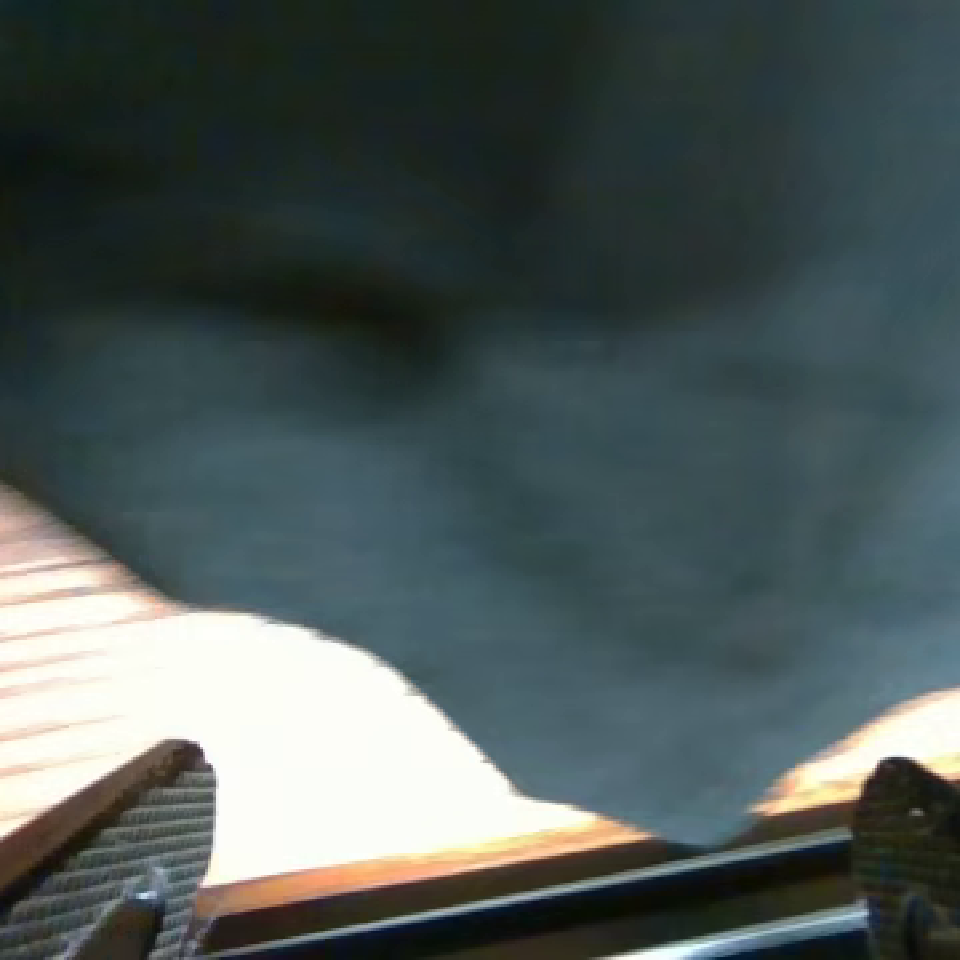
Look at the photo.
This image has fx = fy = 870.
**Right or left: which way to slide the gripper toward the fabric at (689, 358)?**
right

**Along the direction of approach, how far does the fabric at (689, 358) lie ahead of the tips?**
About 0.6 in.

